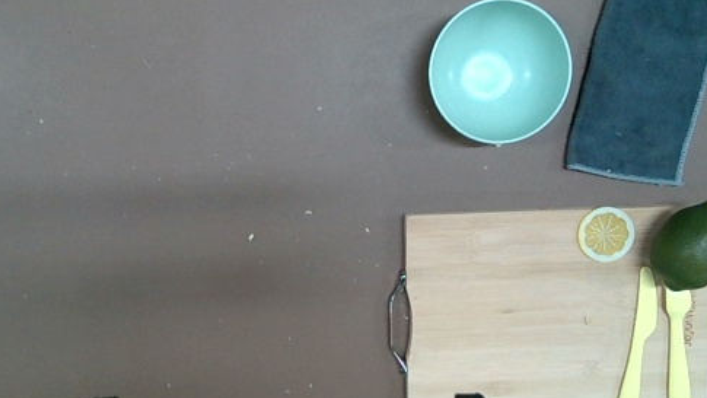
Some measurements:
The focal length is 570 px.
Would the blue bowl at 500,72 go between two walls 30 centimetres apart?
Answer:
yes
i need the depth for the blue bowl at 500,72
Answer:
approximately 55.8 centimetres
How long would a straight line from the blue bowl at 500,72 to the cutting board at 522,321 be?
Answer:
approximately 26.1 centimetres
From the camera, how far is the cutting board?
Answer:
approximately 59.6 centimetres
